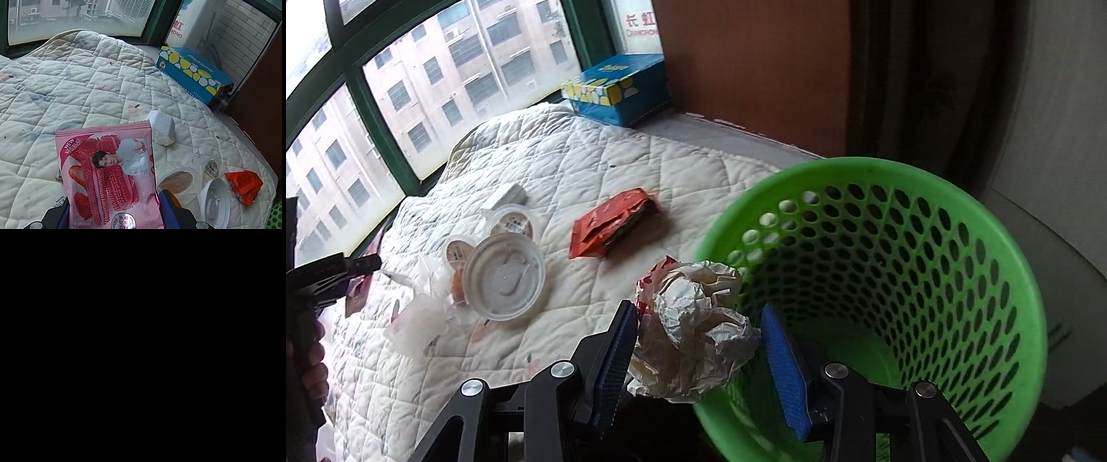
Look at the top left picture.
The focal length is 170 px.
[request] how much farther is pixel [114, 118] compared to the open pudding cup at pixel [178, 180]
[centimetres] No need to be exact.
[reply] About 10 centimeters.
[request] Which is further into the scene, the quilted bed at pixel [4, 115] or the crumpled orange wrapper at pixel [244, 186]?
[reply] The crumpled orange wrapper.
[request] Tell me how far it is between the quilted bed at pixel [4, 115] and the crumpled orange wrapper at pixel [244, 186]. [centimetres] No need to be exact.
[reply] About 47 centimeters.
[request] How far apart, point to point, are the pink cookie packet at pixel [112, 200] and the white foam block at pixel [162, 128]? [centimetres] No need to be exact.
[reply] About 22 centimeters.
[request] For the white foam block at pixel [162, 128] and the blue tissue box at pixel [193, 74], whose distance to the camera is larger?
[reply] The blue tissue box.
